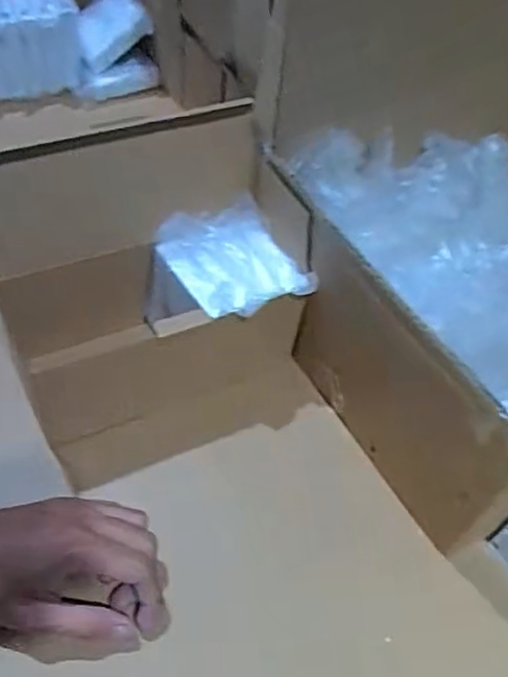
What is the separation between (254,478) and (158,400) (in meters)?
0.095

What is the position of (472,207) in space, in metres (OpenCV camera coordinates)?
(0.194, -0.116, 0.588)

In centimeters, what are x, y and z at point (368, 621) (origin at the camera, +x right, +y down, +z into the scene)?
(7.8, 19.4, 43.2)

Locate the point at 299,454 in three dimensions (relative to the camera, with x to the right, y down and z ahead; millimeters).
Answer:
(36, 91, 496)

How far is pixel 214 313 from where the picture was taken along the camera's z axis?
45.4 cm

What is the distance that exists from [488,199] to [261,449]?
0.305 meters

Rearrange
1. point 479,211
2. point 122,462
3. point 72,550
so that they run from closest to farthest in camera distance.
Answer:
1. point 72,550
2. point 122,462
3. point 479,211

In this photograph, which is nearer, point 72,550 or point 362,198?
point 72,550

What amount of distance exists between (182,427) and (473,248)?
257 millimetres

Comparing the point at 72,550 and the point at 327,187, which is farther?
the point at 327,187

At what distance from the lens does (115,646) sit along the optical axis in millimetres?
380

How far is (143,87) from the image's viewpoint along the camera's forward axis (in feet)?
2.534

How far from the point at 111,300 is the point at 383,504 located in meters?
0.286

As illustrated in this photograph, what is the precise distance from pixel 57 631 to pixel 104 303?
287mm

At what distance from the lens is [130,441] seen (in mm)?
484

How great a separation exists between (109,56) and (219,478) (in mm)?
527

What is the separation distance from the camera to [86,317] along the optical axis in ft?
1.934

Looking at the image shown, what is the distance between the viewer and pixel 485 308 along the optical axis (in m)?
0.454

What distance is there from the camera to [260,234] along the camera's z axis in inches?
19.59

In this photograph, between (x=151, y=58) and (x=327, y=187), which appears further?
(x=151, y=58)

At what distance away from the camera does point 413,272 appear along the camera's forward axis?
466 mm

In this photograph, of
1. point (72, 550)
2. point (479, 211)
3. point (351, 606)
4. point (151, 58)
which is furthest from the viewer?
point (151, 58)

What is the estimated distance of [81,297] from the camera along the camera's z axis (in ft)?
1.825
